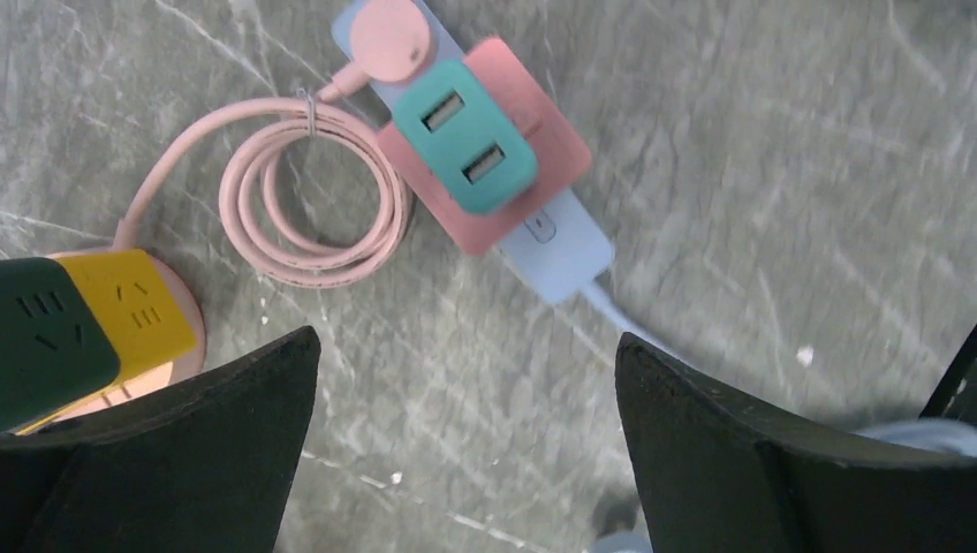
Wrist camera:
[INFO] the teal plug seen at (459, 131) depth: 13.6 cm
[INFO] the teal plug seen at (459, 131) sideways distance from gripper: 0.2 cm to the left
[INFO] approach-axis distance from the jaw tips to the pink block seen at (476, 230): 5.0 cm
